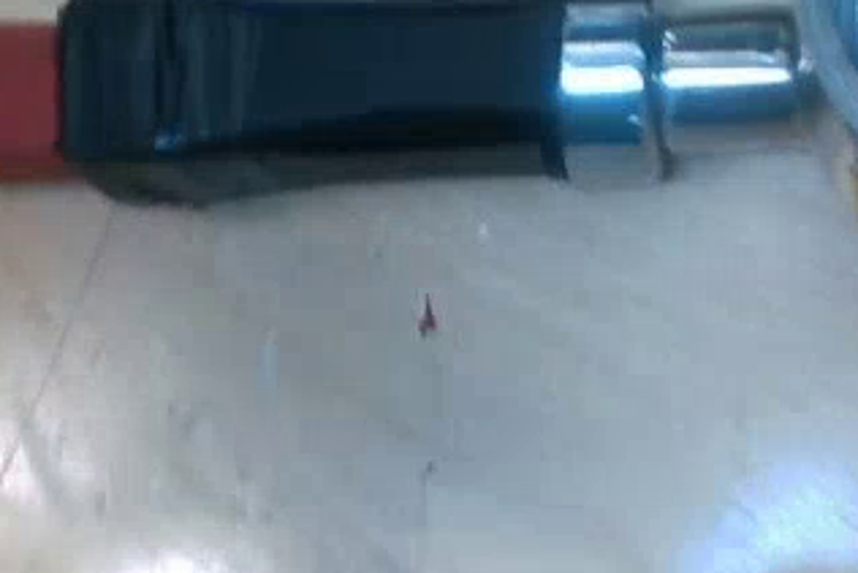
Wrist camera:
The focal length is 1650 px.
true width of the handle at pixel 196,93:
2.3 centimeters
